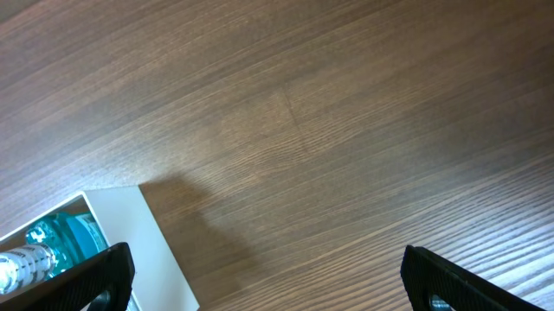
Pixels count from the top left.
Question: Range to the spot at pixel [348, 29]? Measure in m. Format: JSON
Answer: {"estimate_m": 0.374}

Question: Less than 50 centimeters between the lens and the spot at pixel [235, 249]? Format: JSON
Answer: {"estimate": true}

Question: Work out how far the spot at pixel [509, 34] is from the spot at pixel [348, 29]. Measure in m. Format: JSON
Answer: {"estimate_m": 0.202}

